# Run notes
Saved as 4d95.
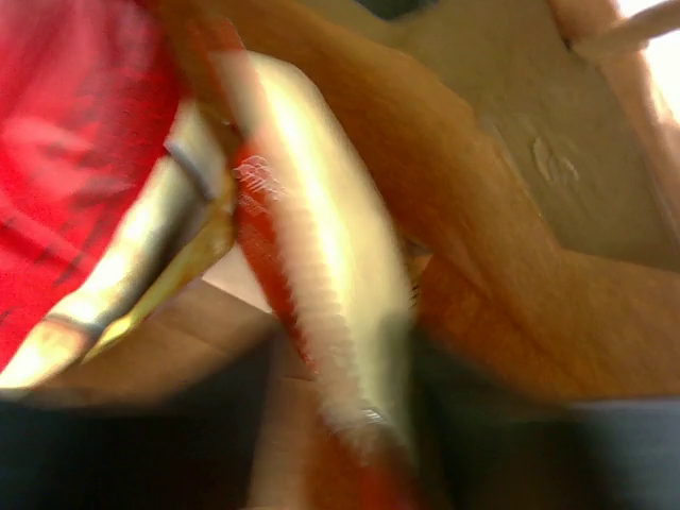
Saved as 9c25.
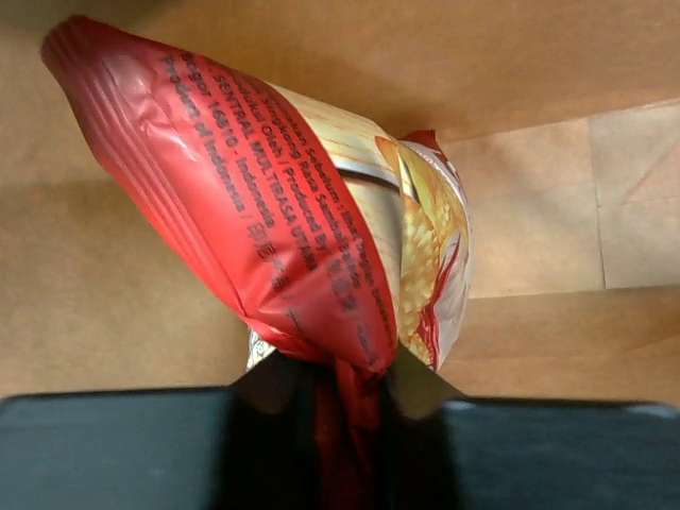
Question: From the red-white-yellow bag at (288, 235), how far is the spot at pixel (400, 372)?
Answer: about 3.8 cm

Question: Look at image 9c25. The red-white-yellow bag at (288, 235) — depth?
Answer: about 7.7 cm

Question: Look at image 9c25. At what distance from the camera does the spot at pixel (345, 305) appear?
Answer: about 8.1 cm

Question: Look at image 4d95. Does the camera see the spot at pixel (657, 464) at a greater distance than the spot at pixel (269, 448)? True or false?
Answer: false

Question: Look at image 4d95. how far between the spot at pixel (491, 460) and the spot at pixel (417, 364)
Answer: about 5.4 cm

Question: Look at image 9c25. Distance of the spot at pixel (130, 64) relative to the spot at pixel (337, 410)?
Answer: about 7.4 cm

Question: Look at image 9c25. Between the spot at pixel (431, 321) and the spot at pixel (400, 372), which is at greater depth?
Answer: the spot at pixel (431, 321)

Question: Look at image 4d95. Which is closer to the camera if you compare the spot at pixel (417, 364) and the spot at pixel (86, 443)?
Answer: the spot at pixel (86, 443)

